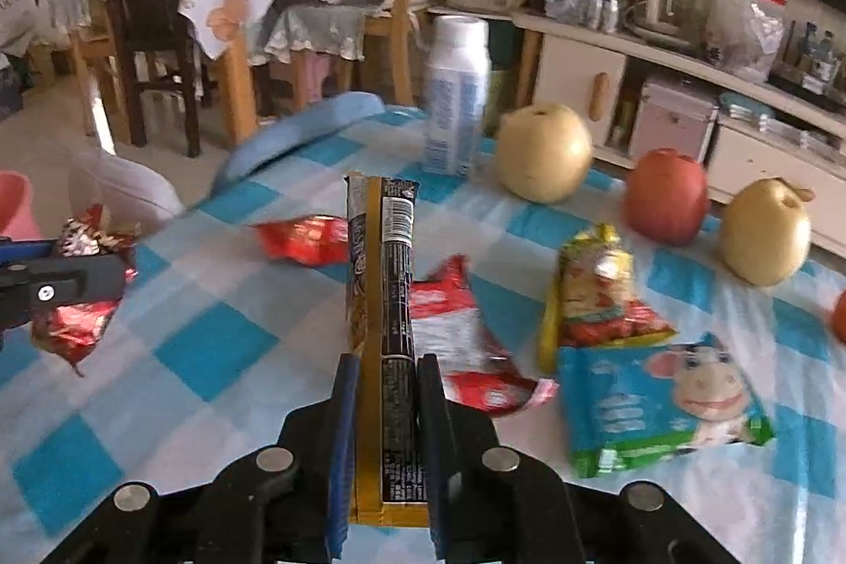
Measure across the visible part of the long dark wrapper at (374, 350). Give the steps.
True span ≈ 1.7 cm
Edges: (351, 351), (414, 350)
Span in pixels = √((414 − 351)² + (351 − 350)²) = 63 px
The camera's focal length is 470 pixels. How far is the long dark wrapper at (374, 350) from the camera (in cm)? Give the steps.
Depth = focal length × true span ÷ span in pixels = 470 × 1.7 ÷ 63 = 12.7 cm
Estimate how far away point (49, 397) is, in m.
0.205
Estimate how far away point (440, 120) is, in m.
0.375
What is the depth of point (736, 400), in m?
0.177
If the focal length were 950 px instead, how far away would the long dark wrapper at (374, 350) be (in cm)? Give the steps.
Depth = focal length × true span ÷ span in pixels = 950 × 1.7 ÷ 63 = 25.6 cm
